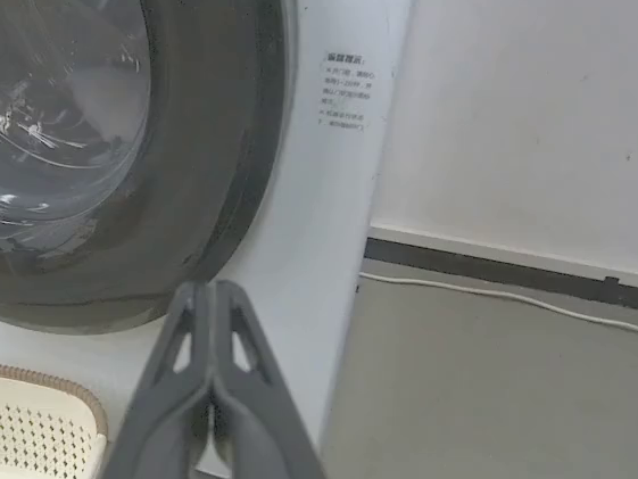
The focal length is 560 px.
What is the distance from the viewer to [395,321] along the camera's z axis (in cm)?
92.8

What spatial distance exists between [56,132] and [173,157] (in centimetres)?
17.0

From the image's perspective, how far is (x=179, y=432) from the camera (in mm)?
74

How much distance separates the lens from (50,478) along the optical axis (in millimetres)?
566

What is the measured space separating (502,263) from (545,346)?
15.3 cm

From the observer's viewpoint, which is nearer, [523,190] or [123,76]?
[123,76]

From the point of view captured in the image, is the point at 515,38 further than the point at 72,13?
Yes

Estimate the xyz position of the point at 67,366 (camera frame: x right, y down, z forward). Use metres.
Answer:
(-0.266, 0.136, 0.549)

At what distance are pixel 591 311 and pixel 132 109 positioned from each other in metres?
0.84

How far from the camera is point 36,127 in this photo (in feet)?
1.47

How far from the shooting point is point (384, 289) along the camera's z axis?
3.277 ft

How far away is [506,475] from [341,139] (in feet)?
1.73

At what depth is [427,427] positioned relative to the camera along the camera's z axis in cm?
75.5

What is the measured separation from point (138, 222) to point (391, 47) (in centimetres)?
19.6

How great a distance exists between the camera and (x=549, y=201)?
943 millimetres

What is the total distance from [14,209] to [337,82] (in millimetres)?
315

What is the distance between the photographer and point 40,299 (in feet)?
1.45

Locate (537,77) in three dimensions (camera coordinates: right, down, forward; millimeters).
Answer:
(295, -223, 854)

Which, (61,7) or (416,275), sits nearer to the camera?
(61,7)

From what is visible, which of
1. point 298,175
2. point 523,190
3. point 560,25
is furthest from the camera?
point 523,190

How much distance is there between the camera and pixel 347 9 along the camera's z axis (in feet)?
1.10

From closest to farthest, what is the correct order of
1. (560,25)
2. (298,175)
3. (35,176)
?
1. (298,175)
2. (35,176)
3. (560,25)

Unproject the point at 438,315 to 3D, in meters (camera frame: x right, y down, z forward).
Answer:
(0.187, 0.124, 0.951)
